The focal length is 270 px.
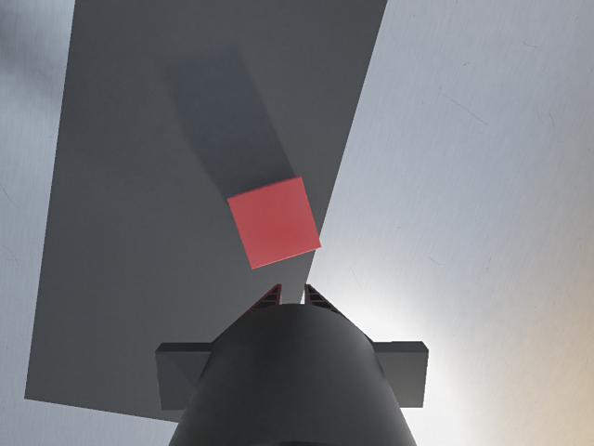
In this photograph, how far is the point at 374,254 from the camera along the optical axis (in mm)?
274

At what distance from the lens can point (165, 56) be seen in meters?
0.228

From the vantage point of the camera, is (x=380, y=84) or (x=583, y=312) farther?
(x=583, y=312)

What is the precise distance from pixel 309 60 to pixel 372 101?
6.8 cm

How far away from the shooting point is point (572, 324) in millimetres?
307

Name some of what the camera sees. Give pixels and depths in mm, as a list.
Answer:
- block (275, 221): 202 mm

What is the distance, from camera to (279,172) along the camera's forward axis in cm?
25.2

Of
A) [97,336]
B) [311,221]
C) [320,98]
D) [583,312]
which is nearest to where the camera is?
[311,221]

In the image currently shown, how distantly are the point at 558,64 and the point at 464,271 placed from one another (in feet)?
0.714

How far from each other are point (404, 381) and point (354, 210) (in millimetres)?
186

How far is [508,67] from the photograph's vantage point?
0.825 feet

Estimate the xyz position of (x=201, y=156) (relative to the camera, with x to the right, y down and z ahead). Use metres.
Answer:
(-0.087, -0.061, 0.245)

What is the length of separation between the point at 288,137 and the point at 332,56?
8.1cm

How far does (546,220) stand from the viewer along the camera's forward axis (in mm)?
282

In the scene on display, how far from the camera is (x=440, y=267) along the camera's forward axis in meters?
0.282

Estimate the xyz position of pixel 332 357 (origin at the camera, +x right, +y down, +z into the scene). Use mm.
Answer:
(8, 31, 62)

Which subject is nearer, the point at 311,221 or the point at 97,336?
the point at 311,221

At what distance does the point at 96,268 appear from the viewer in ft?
0.836
